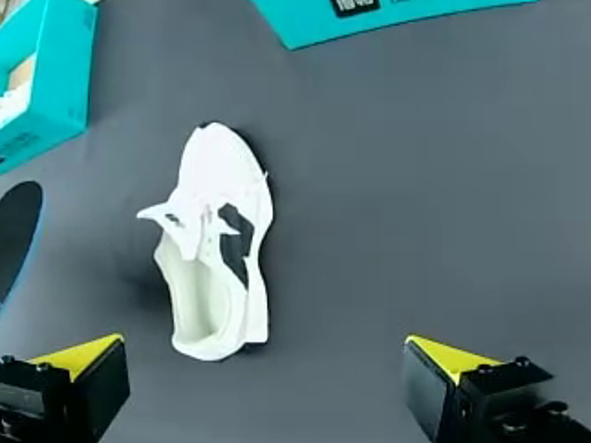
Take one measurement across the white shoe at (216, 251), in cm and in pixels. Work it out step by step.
True size ≈ 26.1 cm
Edges: (186, 141), (242, 345)
Size in pixels = √((242 − 186)² + (345 − 141)²) = 212 px
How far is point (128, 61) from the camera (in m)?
0.629
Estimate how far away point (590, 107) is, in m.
0.337
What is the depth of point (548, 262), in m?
0.344
